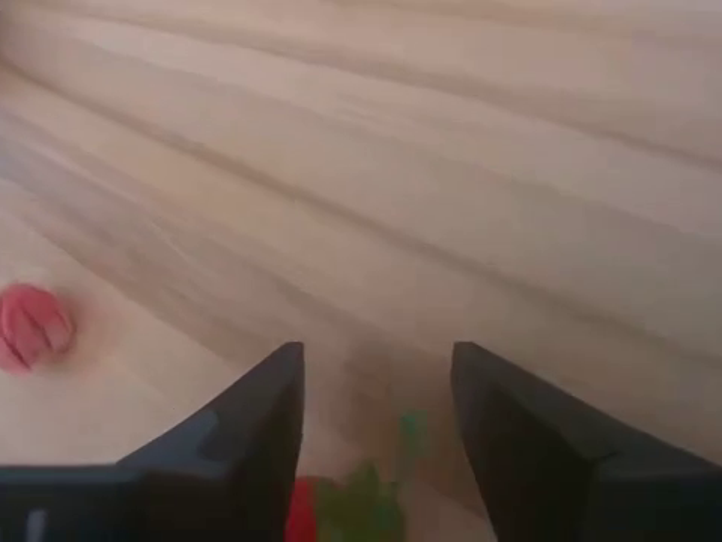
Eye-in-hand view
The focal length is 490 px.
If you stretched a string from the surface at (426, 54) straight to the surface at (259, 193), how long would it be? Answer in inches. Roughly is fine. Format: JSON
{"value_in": 2}
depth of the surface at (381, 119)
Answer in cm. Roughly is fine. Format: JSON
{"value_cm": 13}
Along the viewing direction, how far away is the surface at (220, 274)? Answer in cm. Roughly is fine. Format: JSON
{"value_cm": 14}
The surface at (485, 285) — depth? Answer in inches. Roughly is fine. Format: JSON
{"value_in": 4}
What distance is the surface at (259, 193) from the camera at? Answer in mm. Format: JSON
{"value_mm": 140}
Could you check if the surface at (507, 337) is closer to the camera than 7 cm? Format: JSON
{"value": false}
